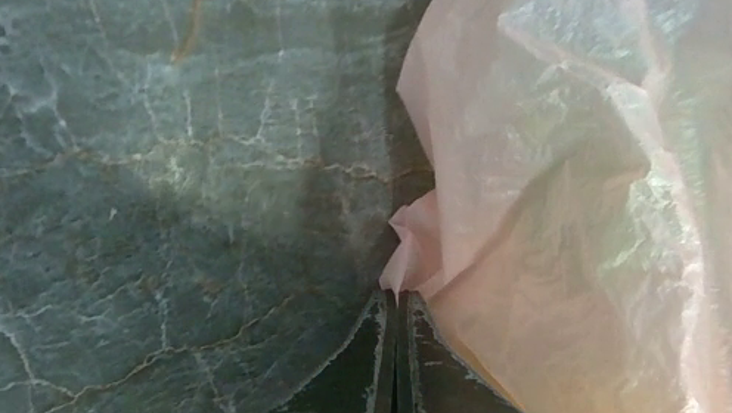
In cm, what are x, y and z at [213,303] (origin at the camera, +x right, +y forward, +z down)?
(-3.0, 13.0, 2.0)

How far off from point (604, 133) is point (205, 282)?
0.335 feet

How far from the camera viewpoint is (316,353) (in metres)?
0.15

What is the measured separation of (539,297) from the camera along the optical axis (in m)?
0.16

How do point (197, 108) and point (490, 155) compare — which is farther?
point (490, 155)

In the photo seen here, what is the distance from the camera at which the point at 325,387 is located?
91 millimetres

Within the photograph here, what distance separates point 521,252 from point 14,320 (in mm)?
111

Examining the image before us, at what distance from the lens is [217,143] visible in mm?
124

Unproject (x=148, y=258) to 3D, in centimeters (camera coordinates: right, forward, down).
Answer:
(-4.0, 12.1, 1.0)

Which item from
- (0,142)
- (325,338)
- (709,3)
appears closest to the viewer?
(0,142)

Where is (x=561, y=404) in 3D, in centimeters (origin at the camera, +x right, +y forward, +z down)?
(5.1, 16.0, 5.1)

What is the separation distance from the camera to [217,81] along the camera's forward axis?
121mm

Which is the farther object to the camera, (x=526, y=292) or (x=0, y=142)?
(x=526, y=292)

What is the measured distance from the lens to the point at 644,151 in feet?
0.53

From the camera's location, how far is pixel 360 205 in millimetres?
145

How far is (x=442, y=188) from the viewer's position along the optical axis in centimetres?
15.2

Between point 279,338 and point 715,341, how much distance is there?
13.0 cm

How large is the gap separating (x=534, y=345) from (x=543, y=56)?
0.236 feet

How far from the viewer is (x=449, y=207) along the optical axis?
0.15 m

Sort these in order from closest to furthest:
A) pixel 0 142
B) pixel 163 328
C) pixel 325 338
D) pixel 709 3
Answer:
1. pixel 0 142
2. pixel 163 328
3. pixel 325 338
4. pixel 709 3

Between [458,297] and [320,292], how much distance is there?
36 millimetres

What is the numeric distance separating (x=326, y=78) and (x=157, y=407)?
0.07 m
